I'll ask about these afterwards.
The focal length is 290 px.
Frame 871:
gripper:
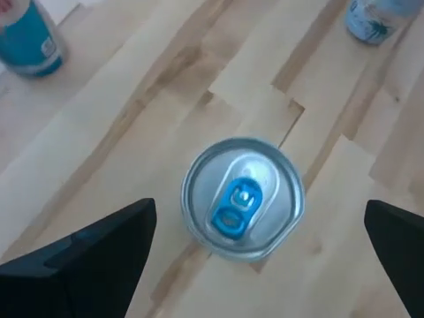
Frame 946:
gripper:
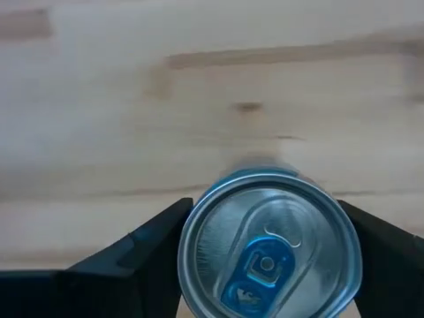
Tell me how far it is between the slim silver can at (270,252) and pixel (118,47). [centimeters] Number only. 23.1
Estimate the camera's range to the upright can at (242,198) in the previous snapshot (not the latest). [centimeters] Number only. 11.5
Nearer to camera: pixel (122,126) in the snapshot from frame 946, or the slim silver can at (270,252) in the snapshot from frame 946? slim silver can at (270,252) in the snapshot from frame 946
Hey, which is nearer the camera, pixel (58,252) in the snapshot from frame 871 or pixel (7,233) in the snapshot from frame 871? pixel (58,252) in the snapshot from frame 871
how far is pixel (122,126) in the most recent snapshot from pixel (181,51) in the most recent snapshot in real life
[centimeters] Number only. 8.5
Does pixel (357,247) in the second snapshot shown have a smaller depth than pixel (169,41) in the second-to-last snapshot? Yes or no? Yes
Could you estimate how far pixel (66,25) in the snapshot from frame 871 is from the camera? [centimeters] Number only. 26.9
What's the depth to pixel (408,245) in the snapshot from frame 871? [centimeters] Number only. 7.9
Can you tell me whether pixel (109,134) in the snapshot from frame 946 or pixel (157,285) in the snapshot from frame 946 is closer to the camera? pixel (157,285) in the snapshot from frame 946
